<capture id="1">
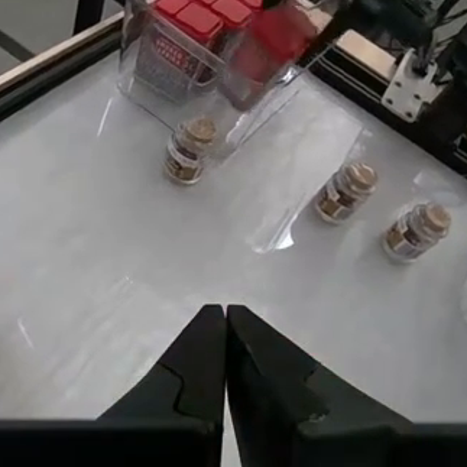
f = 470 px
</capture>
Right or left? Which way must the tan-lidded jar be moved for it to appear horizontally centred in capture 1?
left

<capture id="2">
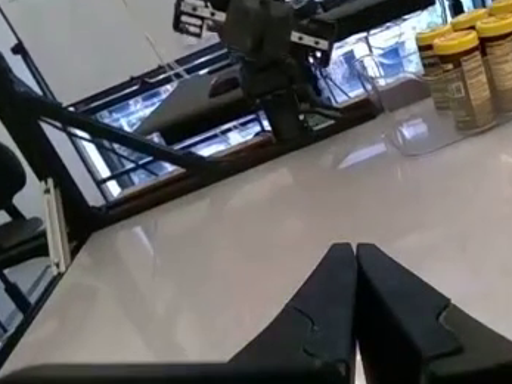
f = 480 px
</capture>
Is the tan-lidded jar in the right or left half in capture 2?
right

